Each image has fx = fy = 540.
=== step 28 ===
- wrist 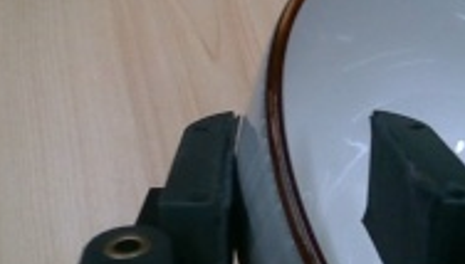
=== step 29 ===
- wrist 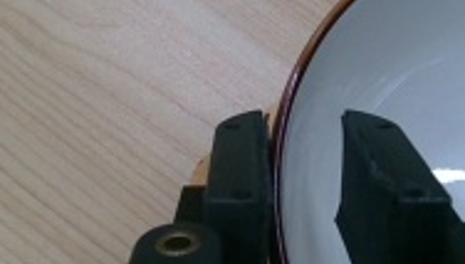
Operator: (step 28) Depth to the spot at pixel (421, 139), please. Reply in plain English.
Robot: Estimated at 8.5 cm.
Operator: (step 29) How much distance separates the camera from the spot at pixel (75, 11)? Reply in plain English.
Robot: The depth is 18.1 cm.
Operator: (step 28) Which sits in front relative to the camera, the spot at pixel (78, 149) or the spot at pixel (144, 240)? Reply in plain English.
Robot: The spot at pixel (144, 240) is nearer the lens.
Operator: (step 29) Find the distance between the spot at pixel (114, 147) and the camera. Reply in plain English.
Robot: Estimated at 16.2 cm.
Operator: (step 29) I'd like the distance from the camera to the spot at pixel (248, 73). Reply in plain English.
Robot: 17.1 cm, roughly.
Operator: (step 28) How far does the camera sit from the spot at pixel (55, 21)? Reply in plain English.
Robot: The depth is 27.0 cm.
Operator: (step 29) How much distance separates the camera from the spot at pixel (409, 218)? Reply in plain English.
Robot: Roughly 6.9 cm.
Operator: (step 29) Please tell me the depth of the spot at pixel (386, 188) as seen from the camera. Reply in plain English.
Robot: Depth: 7.3 cm.
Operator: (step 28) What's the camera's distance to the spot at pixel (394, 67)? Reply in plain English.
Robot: Close to 15.0 cm.
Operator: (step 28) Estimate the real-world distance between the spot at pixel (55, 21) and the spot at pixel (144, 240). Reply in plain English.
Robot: roughly 22.8 cm
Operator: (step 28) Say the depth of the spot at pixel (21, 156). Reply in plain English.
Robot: Maybe 23.4 cm.
